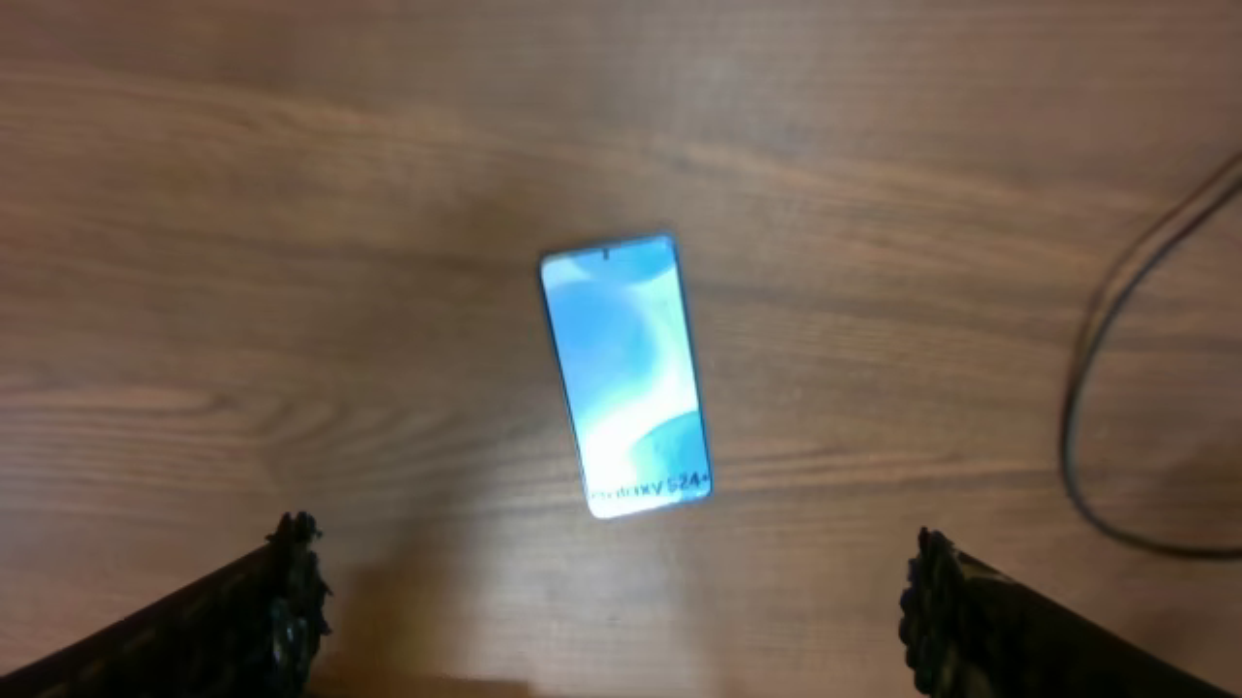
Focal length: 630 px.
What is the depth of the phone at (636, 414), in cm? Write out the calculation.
Physical size ≈ 15.5 cm
Endpoints: (605, 245), (653, 507)
Apparent size = √((653 - 605)² + (507 - 245)²) = 266 px
Distance from the camera = focal length · physical size / apparent size = 630 · 15.5 / 266 = 36.7 cm
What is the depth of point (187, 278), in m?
0.33
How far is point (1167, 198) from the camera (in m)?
0.35
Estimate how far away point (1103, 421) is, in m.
0.39
